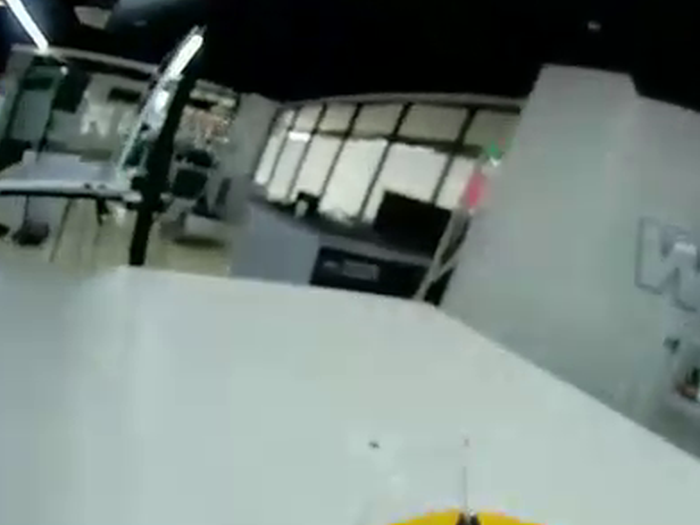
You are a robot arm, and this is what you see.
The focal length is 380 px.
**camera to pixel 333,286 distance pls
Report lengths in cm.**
Pixel 333,286 sits about 226.0 centimetres away.

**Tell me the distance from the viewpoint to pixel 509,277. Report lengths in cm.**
I'd say 244.2 centimetres.

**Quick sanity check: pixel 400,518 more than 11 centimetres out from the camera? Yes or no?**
Yes.

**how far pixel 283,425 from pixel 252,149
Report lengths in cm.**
My estimate is 583.0 centimetres.

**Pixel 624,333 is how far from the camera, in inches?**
It's about 73.4 inches away.

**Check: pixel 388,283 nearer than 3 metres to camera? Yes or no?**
Yes.

